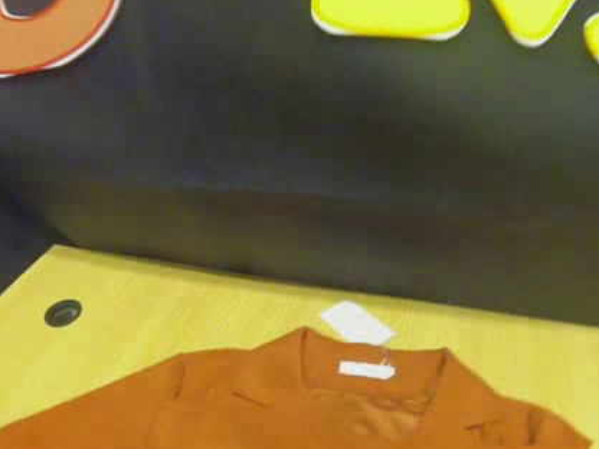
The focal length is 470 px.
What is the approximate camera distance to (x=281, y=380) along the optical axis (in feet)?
1.482

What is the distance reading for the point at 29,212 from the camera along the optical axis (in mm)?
632

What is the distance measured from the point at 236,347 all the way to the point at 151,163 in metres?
0.261

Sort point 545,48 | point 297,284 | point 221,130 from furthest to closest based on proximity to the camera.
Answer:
point 297,284 > point 221,130 > point 545,48

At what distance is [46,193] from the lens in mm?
579

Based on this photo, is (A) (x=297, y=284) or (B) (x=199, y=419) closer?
(B) (x=199, y=419)

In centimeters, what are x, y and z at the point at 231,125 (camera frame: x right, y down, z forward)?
(-6.6, -11.3, 44.7)

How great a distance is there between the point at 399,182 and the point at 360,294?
0.218 metres

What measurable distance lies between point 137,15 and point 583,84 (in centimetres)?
40.4

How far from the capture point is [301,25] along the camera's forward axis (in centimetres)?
36.4

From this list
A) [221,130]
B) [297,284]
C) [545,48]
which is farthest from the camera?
[297,284]

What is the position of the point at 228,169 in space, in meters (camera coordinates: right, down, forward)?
(-0.074, -0.068, 0.484)

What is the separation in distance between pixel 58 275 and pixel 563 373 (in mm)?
744

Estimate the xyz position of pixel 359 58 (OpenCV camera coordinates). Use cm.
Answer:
(5.1, -16.2, 37.1)

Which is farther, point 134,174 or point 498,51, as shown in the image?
point 134,174

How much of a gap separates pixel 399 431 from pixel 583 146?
0.353m

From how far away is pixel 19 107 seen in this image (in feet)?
1.566

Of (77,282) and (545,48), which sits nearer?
(545,48)

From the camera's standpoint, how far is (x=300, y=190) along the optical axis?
0.482m

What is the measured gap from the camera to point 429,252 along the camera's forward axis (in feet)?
1.660

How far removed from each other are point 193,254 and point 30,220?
11.26 inches

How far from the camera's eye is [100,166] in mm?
517

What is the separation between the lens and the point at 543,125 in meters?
0.360
